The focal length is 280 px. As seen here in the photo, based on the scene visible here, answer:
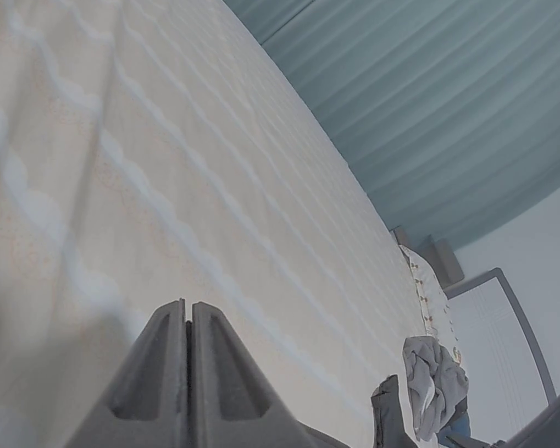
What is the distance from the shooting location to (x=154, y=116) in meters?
0.219

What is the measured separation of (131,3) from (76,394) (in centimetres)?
42.6

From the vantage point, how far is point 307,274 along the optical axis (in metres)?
0.363

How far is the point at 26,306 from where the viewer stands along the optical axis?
0.089 metres

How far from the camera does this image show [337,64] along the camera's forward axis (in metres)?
1.266

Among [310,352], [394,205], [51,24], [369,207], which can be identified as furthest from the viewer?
[394,205]

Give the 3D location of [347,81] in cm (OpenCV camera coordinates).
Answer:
(35.8, -66.7, 131.3)

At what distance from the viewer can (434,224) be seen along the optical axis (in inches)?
69.65

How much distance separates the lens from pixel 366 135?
1466 mm

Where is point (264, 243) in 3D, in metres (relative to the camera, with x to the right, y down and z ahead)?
(-0.015, 0.020, 0.299)

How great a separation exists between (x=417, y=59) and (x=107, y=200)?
1.533m

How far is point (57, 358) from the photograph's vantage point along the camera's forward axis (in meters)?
0.095

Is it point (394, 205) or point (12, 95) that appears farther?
point (394, 205)

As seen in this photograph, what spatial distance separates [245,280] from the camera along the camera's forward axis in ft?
0.808

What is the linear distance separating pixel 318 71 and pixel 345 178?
2.099 feet

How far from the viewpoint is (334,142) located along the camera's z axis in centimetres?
149.9

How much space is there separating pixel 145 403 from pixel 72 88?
0.638 ft

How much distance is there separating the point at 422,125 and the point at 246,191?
142.2 centimetres

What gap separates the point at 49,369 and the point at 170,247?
10.7cm

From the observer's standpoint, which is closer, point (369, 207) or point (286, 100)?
point (286, 100)

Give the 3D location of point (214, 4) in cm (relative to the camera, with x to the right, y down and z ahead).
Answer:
(-17.2, -71.1, 74.1)

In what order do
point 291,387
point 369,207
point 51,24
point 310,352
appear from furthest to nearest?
point 369,207
point 310,352
point 291,387
point 51,24

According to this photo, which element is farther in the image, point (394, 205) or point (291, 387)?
point (394, 205)
